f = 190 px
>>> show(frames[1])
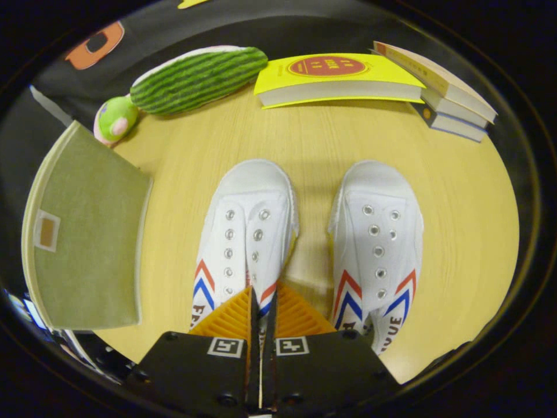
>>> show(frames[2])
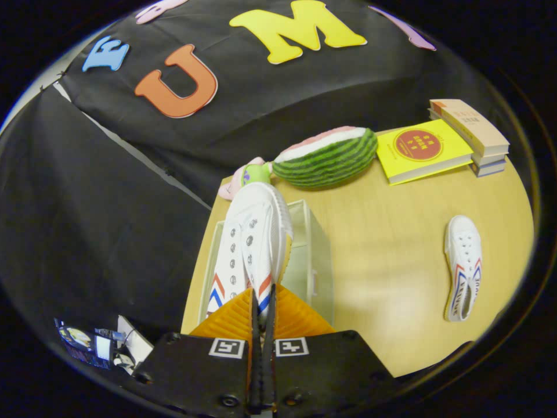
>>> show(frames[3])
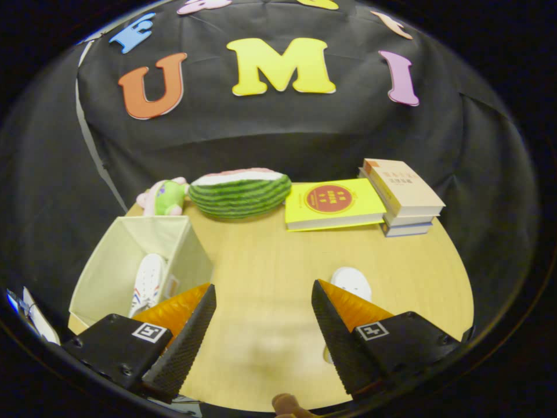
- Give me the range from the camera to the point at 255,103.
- 0.548 m.
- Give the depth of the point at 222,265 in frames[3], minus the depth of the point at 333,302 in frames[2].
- 0.087 m.
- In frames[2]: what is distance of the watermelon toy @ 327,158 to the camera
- 0.404 m.
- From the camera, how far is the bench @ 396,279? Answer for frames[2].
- 0.277 m.
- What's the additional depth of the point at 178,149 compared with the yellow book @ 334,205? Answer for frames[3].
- 0.149 m.
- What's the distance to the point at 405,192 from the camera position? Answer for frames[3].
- 0.433 m.
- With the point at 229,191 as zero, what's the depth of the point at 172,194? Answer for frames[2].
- 0.247 m.
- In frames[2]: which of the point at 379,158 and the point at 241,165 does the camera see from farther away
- The point at 241,165.
